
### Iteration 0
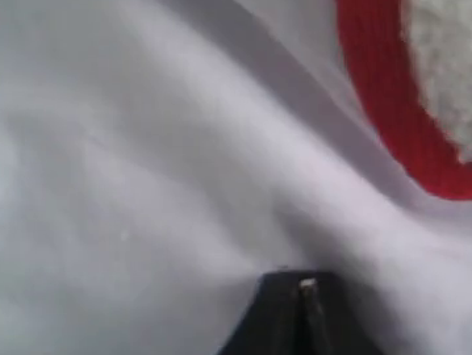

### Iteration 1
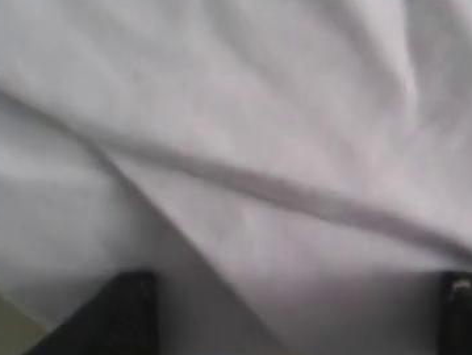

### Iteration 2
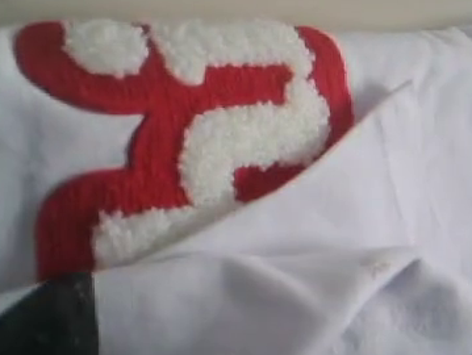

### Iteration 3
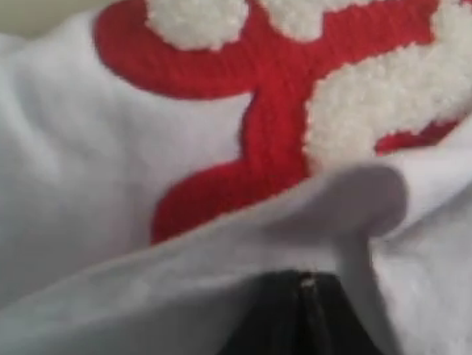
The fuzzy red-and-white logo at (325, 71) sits 4.8 in from the camera.
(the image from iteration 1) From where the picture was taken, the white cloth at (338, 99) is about 4.3 in away.
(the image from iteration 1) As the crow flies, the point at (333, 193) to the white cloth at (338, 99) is 0.7 in.
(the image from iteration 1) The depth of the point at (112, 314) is 4.0 in.
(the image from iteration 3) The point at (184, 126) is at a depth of 4.7 in.
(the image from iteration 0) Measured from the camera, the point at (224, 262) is 4.7 in away.
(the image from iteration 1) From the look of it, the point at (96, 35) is 3.9 in from the camera.
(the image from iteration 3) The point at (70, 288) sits 4.6 in from the camera.
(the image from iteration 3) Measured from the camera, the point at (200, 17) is 4.9 in away.
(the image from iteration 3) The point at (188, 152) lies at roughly 4.7 in from the camera.
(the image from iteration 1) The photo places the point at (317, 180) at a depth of 4.5 in.
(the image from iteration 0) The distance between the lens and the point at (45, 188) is 4.8 in.
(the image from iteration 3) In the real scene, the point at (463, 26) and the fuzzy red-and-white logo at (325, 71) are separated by 1.4 in, point to point.
